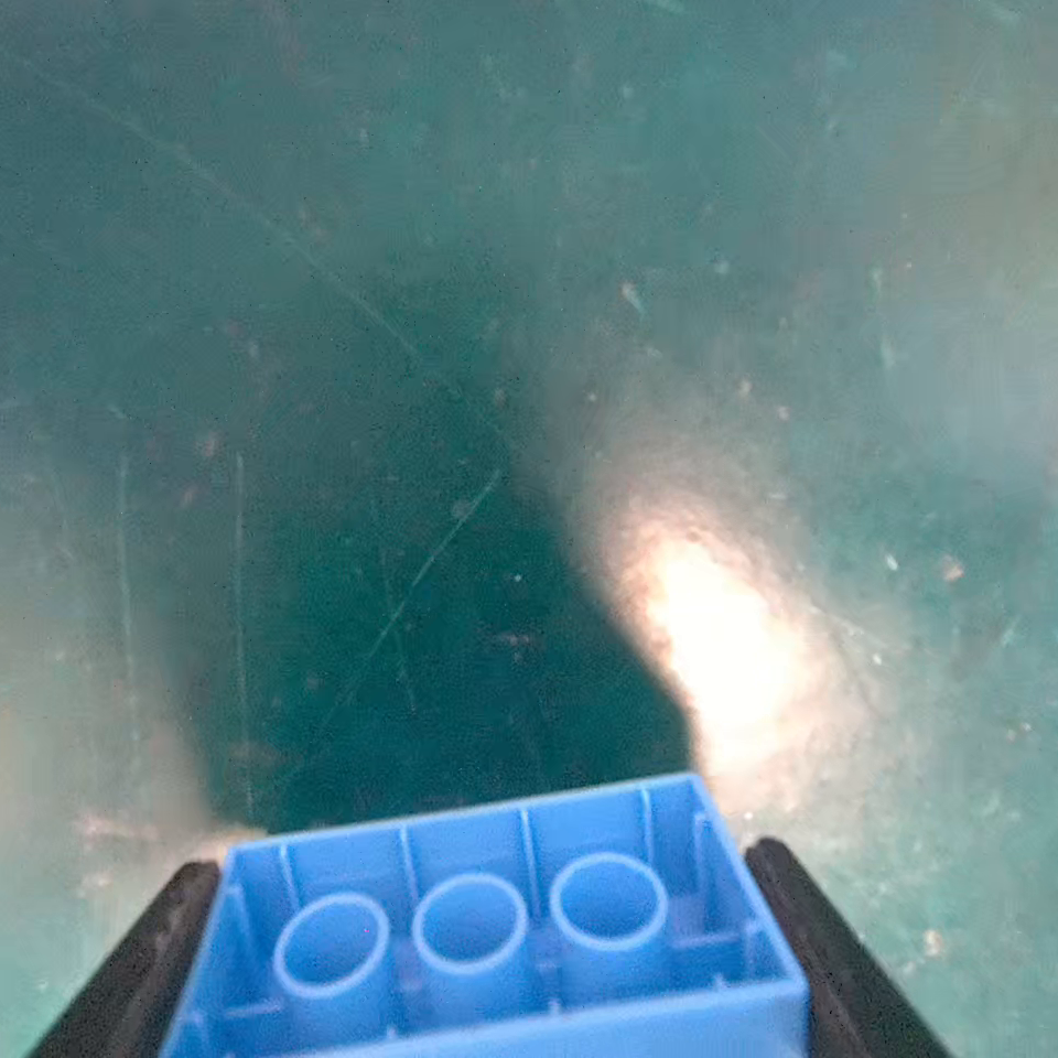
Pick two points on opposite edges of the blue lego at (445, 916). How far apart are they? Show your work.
Actual span ≈ 5.7 cm
Opposite edges: (211, 916), (770, 916)
Span in the image = 770 − 211 = 559 px
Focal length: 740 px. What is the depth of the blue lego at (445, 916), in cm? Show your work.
Distance = focal length × actual span ÷ span in the image = 740 × 5.7 ÷ 559 = 7.5 cm
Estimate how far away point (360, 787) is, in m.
0.11
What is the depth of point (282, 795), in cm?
10.6
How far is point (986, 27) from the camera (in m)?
0.09
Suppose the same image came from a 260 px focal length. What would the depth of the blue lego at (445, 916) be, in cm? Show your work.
Distance = focal length × actual span ÷ span in the image = 260 × 5.7 ÷ 559 = 2.7 cm
